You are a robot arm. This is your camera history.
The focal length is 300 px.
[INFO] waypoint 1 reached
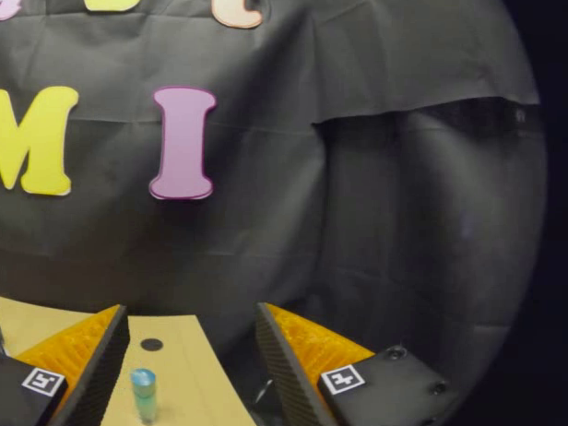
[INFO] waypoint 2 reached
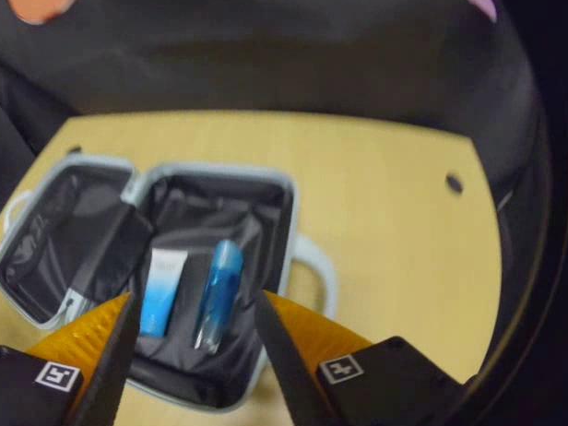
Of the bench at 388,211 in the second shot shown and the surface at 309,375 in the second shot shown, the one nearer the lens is the surface at 309,375 in the second shot shown.
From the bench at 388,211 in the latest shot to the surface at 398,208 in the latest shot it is 0.7 inches.
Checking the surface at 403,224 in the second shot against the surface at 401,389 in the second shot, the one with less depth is the surface at 401,389 in the second shot.
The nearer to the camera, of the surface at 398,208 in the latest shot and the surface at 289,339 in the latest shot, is the surface at 289,339 in the latest shot.
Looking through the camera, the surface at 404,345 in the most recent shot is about 3.7 inches away.
